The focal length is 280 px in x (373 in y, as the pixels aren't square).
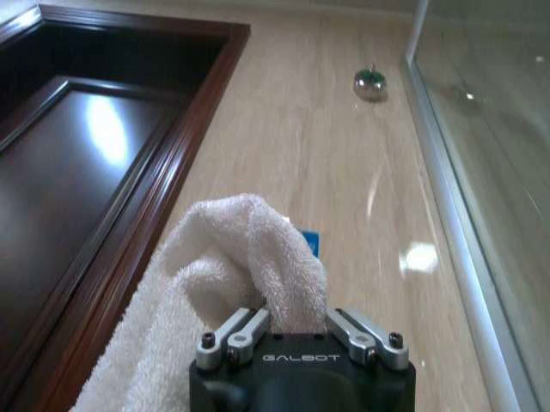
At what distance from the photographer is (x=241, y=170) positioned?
603 millimetres

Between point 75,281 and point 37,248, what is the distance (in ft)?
0.452

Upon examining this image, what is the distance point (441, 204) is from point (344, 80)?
1.379 feet

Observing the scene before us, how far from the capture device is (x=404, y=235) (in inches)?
20.12

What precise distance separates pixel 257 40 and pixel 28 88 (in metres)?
0.807

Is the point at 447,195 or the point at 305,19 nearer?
the point at 447,195

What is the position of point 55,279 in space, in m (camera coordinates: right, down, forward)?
(-0.456, 0.105, 0.567)

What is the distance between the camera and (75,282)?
55.9cm

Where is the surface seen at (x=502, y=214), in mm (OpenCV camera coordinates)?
(361, 4, 446)

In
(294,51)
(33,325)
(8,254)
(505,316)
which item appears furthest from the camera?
(294,51)

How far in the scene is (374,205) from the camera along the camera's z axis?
1.813 ft

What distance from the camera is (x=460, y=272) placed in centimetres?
45.7

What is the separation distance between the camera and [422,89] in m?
0.725

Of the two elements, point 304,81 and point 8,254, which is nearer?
point 8,254

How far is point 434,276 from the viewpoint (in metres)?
0.463

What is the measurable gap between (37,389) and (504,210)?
0.781 metres

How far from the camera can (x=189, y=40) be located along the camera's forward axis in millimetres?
972

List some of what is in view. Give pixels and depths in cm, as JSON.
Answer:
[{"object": "wall tiles", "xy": [362, 197], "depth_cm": 56.4}]
